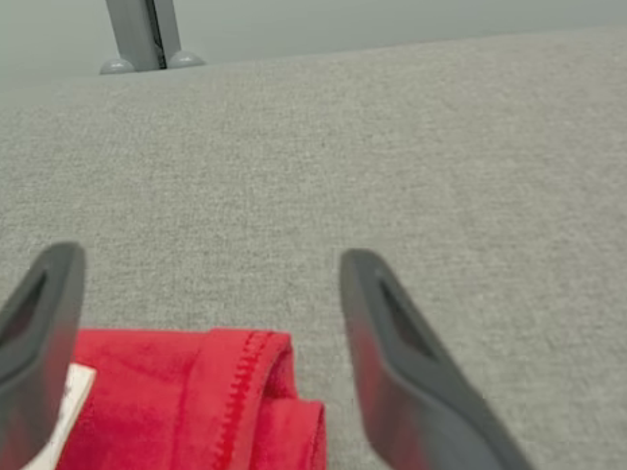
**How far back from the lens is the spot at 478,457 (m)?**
roughly 0.073 m

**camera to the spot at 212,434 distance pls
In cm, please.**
roughly 15.0 cm

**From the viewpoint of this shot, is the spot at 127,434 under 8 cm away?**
no

